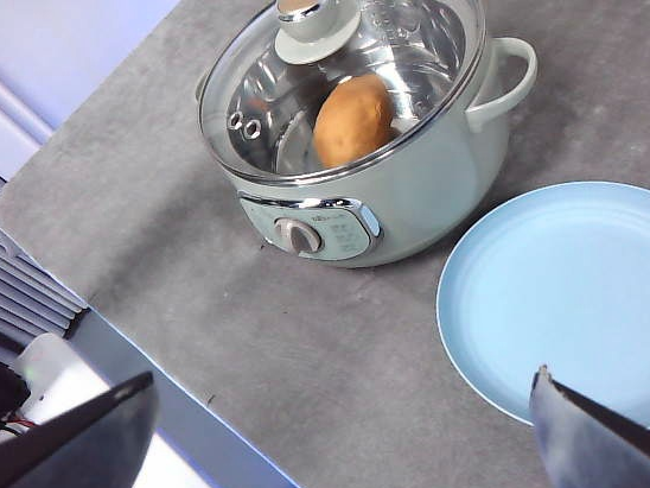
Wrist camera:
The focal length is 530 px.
If objects were handed over in order from the top of the image to the bottom, which of the potato near 354,119 or the knob near 301,238 would be handed over first?
Options: the potato | the knob
Answer:
the potato
If the frame stays fixed, which way must the picture move to put the plate near 582,278 in the centre, left or right?
Options: left | right
Answer:
left
If pixel rows were numbered from the bottom of the photo upward, which of the potato near 354,119 or the knob near 301,238 would sit on a lower-numbered row?
Options: the knob | the potato
Answer:
the knob
